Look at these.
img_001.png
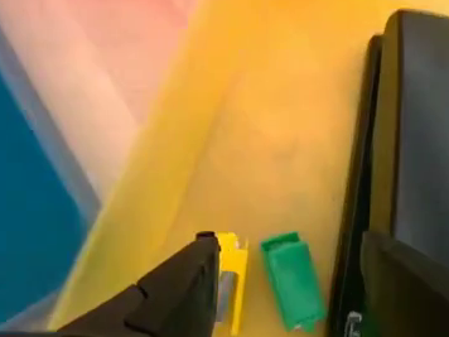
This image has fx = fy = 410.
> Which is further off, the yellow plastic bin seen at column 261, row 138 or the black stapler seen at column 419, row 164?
the yellow plastic bin
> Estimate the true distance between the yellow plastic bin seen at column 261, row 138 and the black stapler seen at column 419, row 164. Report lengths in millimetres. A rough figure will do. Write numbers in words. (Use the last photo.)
eighty-one millimetres
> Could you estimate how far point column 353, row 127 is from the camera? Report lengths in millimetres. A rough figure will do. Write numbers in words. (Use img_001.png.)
one hundred ninety-nine millimetres
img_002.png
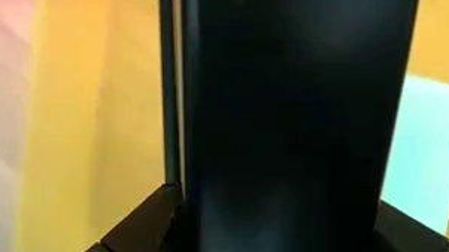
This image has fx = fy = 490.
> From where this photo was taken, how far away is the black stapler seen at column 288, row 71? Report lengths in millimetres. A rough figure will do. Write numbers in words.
sixty-eight millimetres
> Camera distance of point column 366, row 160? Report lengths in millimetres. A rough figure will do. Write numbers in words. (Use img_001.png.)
one hundred eighty-one millimetres
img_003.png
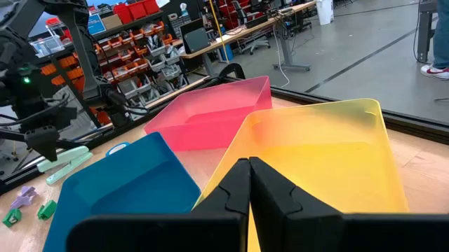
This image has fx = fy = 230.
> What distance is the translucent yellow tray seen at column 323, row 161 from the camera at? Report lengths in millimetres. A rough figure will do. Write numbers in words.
three hundred twenty-four millimetres
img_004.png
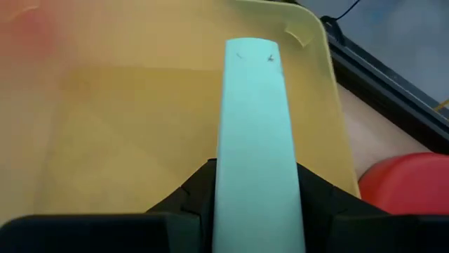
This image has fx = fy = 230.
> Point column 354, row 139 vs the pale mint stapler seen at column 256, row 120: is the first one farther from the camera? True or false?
true
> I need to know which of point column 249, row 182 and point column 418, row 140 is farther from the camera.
point column 418, row 140
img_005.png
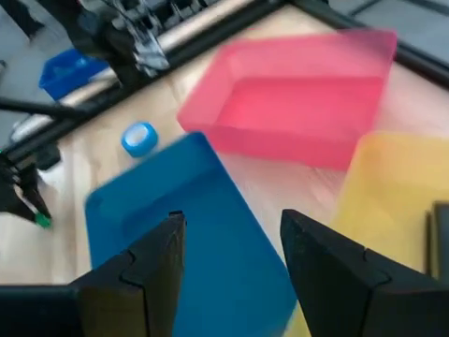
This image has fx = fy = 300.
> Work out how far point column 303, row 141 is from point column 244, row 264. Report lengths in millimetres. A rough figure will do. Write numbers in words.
one hundred fifty-three millimetres
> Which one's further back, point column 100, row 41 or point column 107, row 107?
point column 107, row 107
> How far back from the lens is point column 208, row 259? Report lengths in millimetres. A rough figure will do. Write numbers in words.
three hundred fifty-nine millimetres
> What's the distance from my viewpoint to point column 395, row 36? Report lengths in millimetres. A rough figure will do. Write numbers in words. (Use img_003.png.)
two thousand nine hundred eleven millimetres
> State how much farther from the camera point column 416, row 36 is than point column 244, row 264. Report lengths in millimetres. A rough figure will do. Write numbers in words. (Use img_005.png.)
one thousand three hundred eighty-nine millimetres
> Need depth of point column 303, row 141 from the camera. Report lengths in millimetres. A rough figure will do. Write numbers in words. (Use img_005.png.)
three hundred forty-nine millimetres
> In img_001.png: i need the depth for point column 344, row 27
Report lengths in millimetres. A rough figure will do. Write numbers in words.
two hundred fifteen millimetres
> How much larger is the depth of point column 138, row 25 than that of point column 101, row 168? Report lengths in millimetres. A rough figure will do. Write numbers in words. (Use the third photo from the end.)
one thousand seven hundred eleven millimetres
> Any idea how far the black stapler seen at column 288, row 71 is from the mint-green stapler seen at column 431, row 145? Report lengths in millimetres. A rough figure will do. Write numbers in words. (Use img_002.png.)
one hundred twenty millimetres
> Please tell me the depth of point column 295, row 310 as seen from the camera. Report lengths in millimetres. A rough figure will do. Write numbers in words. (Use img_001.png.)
one hundred fifty-four millimetres
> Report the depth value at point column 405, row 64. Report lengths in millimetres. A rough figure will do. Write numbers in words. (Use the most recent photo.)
four hundred thirty millimetres
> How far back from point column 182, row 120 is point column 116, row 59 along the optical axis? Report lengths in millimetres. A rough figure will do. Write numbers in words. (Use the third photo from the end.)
one thousand five hundred seventy-seven millimetres
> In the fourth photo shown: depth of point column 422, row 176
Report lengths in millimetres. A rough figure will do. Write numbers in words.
one hundred seventy-three millimetres
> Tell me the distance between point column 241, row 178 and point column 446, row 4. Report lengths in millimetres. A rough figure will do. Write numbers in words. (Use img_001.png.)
one hundred forty-seven millimetres
